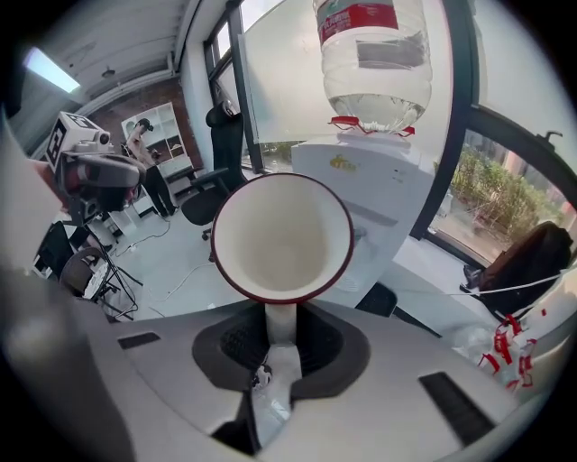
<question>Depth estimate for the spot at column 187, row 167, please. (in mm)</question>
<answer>2316 millimeters</answer>
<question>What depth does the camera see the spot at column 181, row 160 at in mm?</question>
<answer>2183 millimeters</answer>
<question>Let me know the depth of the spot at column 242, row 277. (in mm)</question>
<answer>80 millimeters</answer>
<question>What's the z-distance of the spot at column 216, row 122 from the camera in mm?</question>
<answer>856 millimeters</answer>
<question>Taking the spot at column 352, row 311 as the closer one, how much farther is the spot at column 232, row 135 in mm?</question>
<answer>785 millimeters</answer>
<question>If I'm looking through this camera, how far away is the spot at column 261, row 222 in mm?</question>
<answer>99 millimeters</answer>
